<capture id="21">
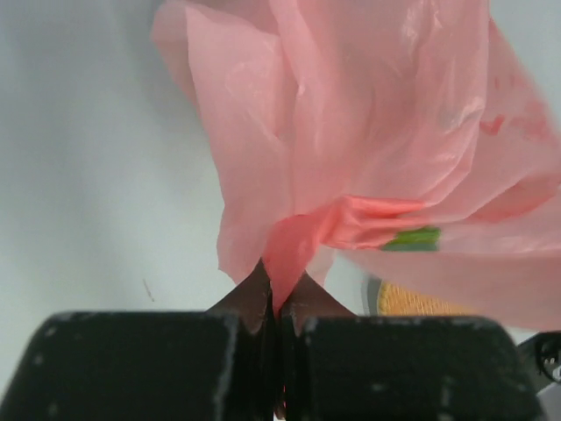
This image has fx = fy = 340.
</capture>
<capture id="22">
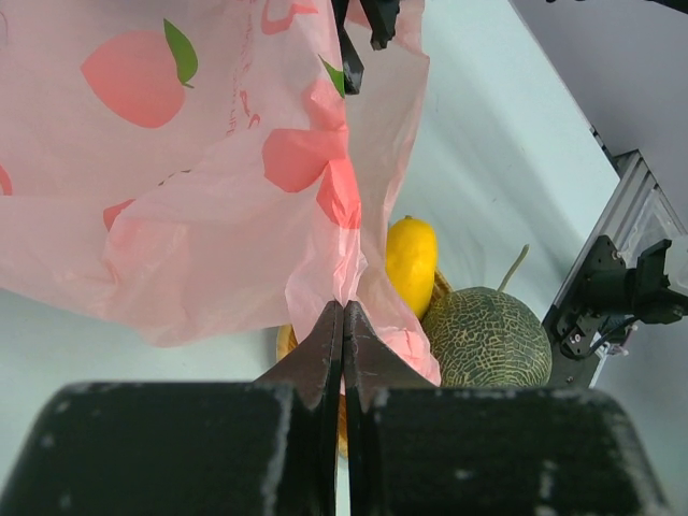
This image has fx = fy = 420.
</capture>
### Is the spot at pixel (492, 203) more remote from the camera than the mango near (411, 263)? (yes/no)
yes

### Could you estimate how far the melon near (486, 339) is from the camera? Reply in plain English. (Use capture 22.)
Approximately 35.5 cm.

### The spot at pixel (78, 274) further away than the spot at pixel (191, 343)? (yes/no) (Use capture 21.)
yes

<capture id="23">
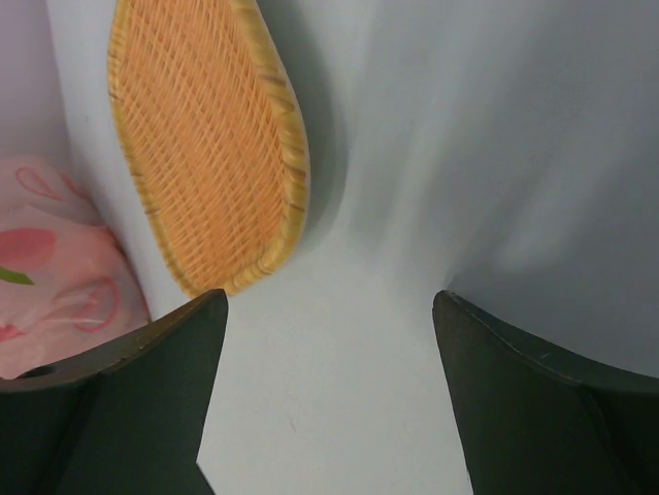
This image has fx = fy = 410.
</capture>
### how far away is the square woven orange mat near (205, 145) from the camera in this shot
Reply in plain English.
Its depth is about 24.4 cm.

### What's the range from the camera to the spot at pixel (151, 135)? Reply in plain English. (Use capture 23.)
Roughly 29.0 cm from the viewpoint.

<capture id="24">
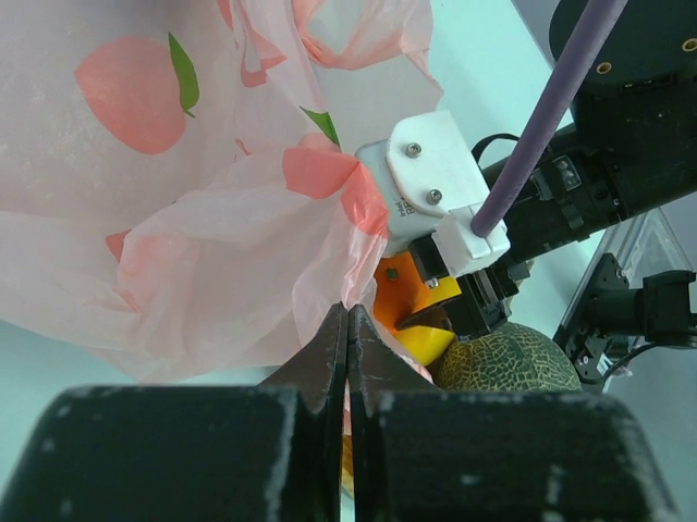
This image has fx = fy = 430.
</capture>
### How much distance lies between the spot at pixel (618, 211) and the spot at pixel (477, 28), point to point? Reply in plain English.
I'd say 45.2 cm.

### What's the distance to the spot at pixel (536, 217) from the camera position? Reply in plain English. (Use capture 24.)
Around 22.3 cm.

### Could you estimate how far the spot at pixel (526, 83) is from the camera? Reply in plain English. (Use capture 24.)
That's 60.0 cm.

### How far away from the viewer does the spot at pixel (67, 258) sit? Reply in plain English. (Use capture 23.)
Looks like 42.9 cm.

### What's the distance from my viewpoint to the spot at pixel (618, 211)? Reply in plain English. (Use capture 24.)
It's about 21.1 cm away.

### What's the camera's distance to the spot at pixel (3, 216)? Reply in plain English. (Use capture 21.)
Its depth is about 27.8 cm.

